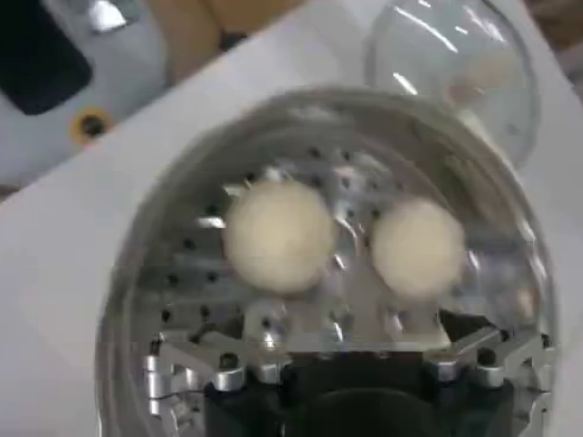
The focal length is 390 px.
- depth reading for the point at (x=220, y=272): 0.27 meters
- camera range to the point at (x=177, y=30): 1.12 meters
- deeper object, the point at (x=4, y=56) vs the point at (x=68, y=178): the point at (x=4, y=56)
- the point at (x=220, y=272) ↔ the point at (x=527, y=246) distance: 0.22 meters
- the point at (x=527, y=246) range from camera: 0.27 meters
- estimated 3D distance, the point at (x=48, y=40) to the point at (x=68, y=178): 0.60 meters
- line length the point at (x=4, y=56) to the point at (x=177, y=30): 0.45 meters
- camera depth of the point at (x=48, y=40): 0.82 meters
